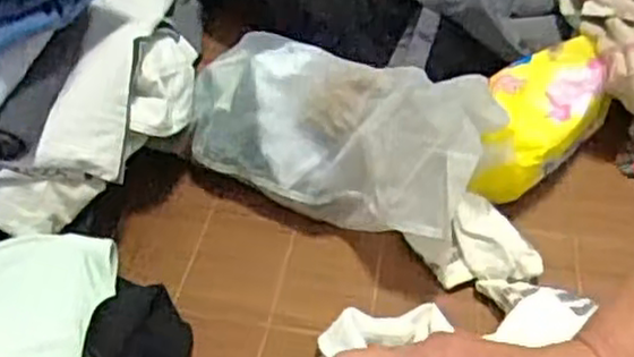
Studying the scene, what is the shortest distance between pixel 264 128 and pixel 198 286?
5.70 inches

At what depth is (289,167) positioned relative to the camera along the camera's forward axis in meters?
0.675

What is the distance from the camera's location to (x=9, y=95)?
564 millimetres

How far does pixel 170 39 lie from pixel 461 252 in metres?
0.305

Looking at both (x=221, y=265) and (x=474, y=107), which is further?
(x=221, y=265)

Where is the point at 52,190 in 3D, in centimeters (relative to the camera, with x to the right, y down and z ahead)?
(-20.6, 0.9, 60.3)

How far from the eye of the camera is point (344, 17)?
0.848m

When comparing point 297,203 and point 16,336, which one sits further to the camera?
point 297,203

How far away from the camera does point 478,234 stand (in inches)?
25.54

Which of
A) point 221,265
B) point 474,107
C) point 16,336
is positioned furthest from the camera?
point 221,265

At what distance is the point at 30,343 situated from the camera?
535 millimetres

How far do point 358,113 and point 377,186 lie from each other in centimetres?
7.7

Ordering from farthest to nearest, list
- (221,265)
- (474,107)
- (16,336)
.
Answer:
(221,265) → (474,107) → (16,336)

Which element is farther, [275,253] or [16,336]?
[275,253]

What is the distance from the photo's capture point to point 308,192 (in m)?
0.672

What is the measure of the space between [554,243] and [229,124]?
297 millimetres

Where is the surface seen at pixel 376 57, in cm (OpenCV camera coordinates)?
(6.4, -13.2, 84.9)

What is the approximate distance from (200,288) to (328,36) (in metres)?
0.347

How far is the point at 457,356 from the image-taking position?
350 millimetres

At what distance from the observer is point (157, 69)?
2.190 ft

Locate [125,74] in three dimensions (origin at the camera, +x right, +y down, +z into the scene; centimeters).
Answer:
(-15.5, -8.4, 62.4)

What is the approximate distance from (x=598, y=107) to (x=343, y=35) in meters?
0.287

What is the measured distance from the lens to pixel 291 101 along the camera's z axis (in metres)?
0.681
